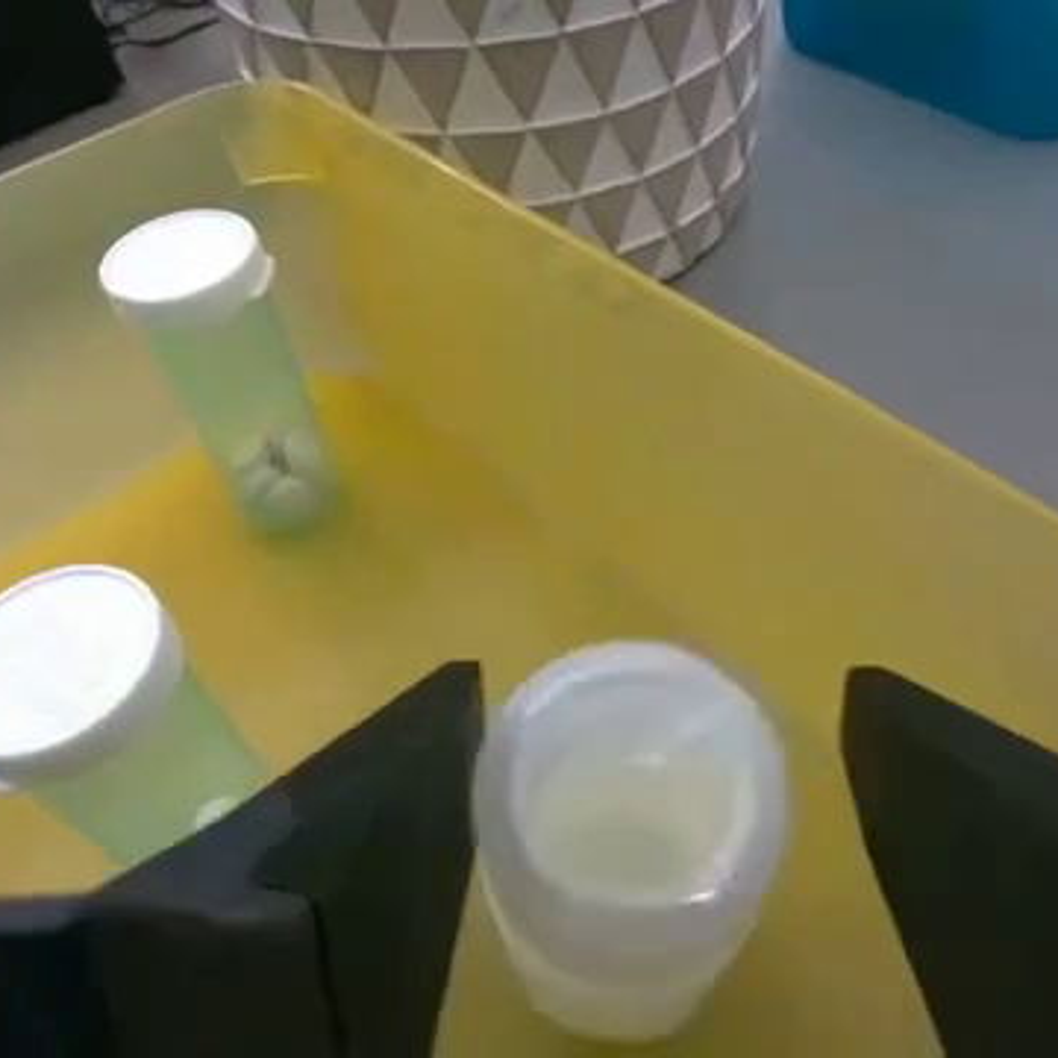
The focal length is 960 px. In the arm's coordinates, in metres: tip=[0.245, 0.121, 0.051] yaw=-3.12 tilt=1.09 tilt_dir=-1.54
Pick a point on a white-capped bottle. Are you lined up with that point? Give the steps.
White-capped bottle: pixel (630, 833)
Going straight down, the gripper lands at: (669, 703)
Offset right in the picture ≈ -0.005 m
Offset up in the picture ≈ -0.018 m
Picture right, in the arm's axes = (cos(yaw), sin(yaw)) = (cos(-3.12), sin(-3.12)) = (-1.000, -0.022)
Picture up, in the arm's axes = (-sin(yaw), cos(yaw)) = (0.022, -1.000)
Move = offset right × picture right + offset up × picture up = -0.005 × (-1.000, -0.022) + (-0.018) × (0.022, -1.000) = (0.005, 0.018) m
New position = tip + move = (0.245, 0.121) + (0.005, 0.018) = (0.250, 0.139) m
Distance to move = √(0.005² + 0.018²) = 0.019 m
Lined up (within 0.02 m)? 0.019 < 0.02, so yes
